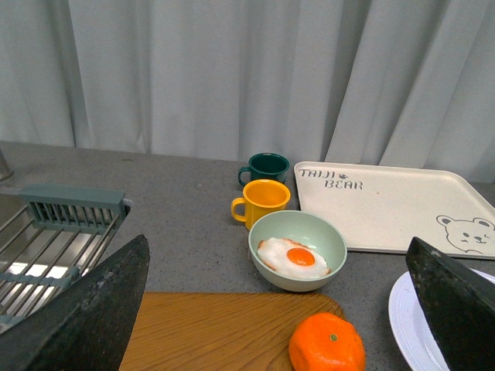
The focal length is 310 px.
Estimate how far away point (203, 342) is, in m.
0.341
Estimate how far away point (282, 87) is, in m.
0.626
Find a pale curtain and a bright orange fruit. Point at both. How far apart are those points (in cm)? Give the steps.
Pale curtain: pixel (233, 69), depth ≈ 60.5 cm
Bright orange fruit: pixel (326, 342), depth ≈ 29.3 cm
Difference in the image plane ≈ 39.5 cm
Depth difference = 60.5 - 29.3 = 31.2 cm
Straight-line distance = √(difference in the image plane² + depth difference²) = √(39.5² + 31.2²) = 50.3 cm
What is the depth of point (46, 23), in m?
0.597
